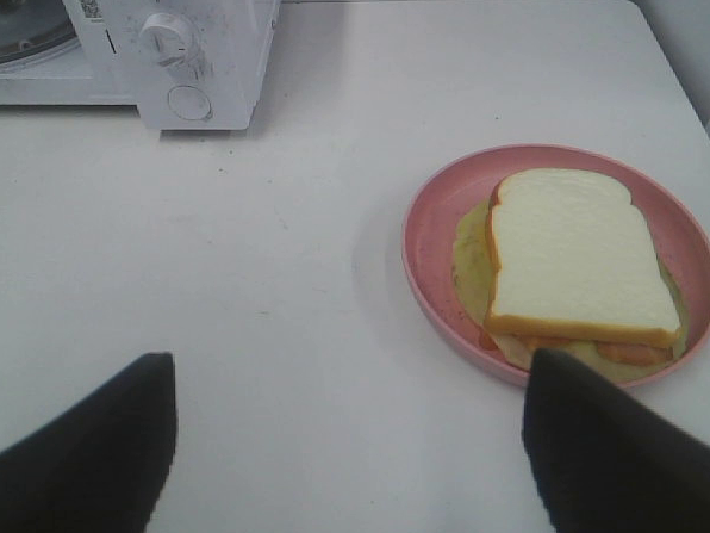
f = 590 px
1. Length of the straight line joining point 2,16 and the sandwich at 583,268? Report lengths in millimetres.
~587 millimetres
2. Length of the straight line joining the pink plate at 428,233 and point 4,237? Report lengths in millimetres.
~334 millimetres
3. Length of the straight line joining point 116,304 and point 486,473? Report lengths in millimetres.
~276 millimetres
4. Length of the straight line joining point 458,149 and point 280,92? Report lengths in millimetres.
~186 millimetres
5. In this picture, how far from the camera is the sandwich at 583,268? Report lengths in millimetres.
~377 millimetres
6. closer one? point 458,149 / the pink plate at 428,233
The pink plate at 428,233
